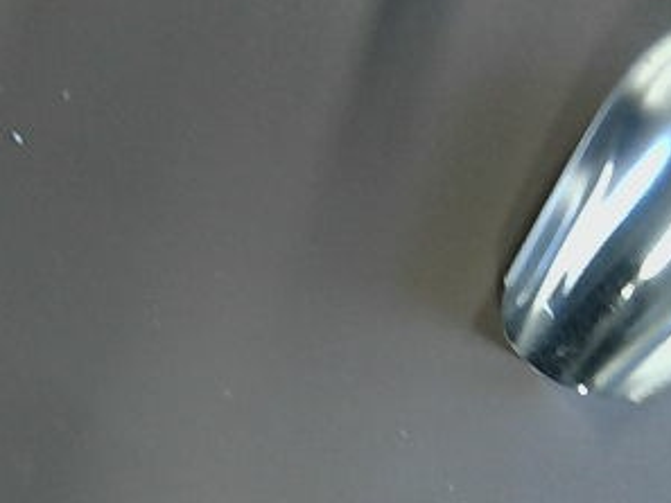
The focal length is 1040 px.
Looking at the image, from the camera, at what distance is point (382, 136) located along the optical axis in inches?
15.44

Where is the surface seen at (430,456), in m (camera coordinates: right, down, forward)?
(0.035, 0.076, 0.385)

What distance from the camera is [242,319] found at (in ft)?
1.241

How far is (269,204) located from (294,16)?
0.069 m

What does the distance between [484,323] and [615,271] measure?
5.0 centimetres

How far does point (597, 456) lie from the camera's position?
394mm

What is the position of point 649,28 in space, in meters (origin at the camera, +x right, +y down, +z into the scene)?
(0.117, -0.083, 0.411)

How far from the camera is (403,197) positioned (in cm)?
39.1

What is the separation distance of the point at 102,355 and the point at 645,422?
20.3 cm

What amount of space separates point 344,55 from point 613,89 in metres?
0.102

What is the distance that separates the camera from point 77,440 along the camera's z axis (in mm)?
365

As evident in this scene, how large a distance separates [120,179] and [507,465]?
0.177m

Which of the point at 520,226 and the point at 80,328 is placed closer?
the point at 80,328

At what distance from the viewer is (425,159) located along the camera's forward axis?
0.394 metres

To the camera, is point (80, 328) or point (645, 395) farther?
point (645, 395)

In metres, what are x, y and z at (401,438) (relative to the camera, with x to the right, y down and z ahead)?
(0.024, 0.069, 0.384)

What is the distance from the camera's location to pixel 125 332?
1.218ft

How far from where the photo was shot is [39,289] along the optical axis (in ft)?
1.207

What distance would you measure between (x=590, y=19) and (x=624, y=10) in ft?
0.044

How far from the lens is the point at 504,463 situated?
389 millimetres

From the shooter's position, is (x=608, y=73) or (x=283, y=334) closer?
(x=283, y=334)
